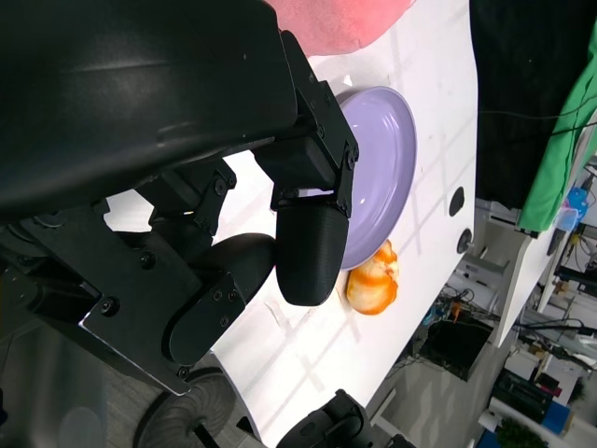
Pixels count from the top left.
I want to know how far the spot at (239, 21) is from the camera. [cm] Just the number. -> 8.1
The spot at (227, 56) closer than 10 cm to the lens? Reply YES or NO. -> YES
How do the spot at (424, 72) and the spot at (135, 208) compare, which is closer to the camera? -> spot at (135, 208)
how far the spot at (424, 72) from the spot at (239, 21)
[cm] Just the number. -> 43.8
